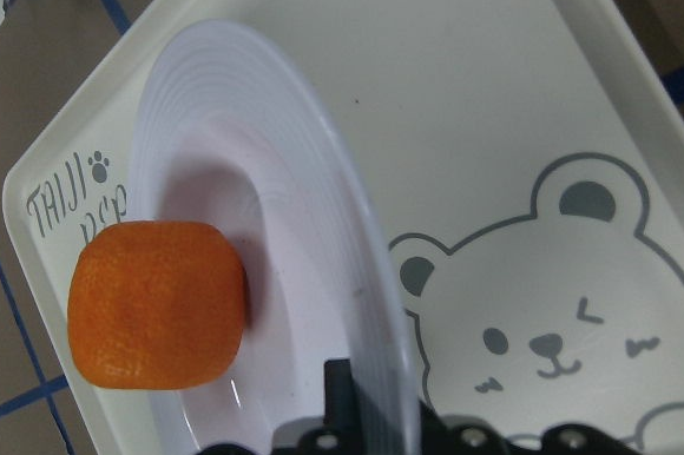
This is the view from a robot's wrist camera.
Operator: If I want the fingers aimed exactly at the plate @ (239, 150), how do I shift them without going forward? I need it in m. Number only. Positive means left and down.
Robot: (+0.043, -0.070)
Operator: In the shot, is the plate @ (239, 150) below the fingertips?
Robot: no
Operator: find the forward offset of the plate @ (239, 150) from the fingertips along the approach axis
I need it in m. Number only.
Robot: 0.047
